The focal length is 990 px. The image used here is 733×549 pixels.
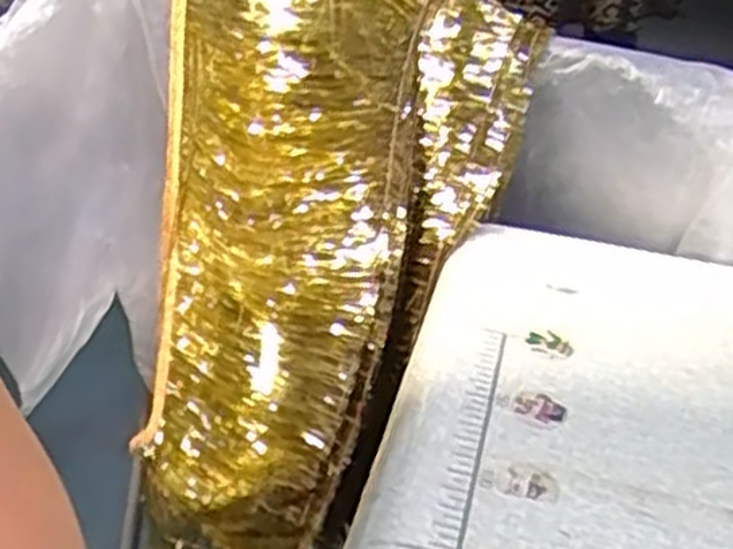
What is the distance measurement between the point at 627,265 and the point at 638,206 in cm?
3.4

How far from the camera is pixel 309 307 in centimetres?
63.8

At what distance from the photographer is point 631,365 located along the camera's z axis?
488 mm

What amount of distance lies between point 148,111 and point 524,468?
1.545 feet

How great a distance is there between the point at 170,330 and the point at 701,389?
39.9 cm

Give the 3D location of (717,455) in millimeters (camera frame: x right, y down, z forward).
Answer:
(150, 77, 441)

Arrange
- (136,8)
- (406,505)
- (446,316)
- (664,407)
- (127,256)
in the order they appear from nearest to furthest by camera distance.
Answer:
1. (406,505)
2. (664,407)
3. (446,316)
4. (136,8)
5. (127,256)

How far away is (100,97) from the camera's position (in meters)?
0.735

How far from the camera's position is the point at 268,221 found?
2.026ft

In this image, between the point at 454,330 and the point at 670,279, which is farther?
the point at 670,279

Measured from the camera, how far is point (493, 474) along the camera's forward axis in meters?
0.419

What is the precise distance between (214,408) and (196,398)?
18mm

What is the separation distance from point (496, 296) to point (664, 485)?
5.85 inches

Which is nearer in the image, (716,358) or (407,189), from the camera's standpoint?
(716,358)

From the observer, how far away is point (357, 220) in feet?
1.957

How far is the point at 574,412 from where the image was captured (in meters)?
0.457

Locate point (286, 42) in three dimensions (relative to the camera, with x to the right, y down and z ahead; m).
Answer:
(-0.047, -0.135, 0.571)

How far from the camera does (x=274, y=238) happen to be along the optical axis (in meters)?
0.624

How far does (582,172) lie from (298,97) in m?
0.169

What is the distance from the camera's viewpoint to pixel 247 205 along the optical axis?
620 mm

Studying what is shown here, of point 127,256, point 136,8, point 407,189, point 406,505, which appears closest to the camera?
point 406,505

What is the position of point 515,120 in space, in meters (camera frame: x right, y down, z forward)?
(0.082, -0.086, 0.553)
